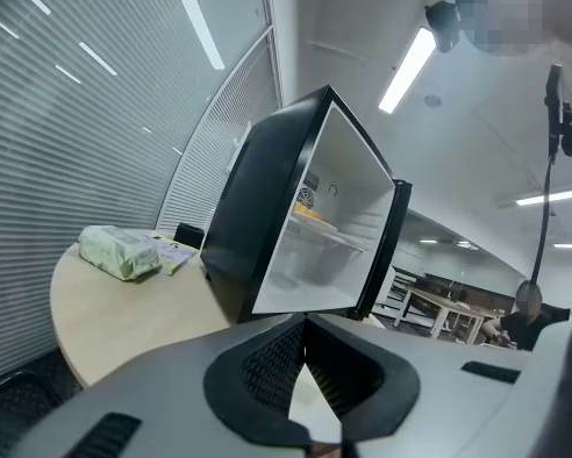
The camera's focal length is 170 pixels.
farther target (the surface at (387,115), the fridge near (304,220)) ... surface at (387,115)
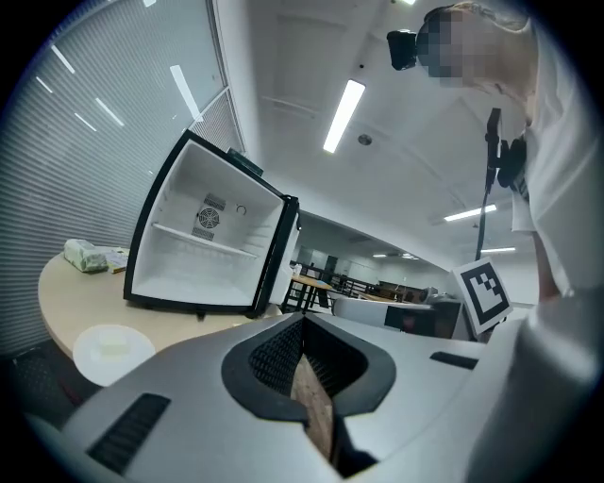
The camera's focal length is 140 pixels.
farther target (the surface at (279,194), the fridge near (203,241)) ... surface at (279,194)
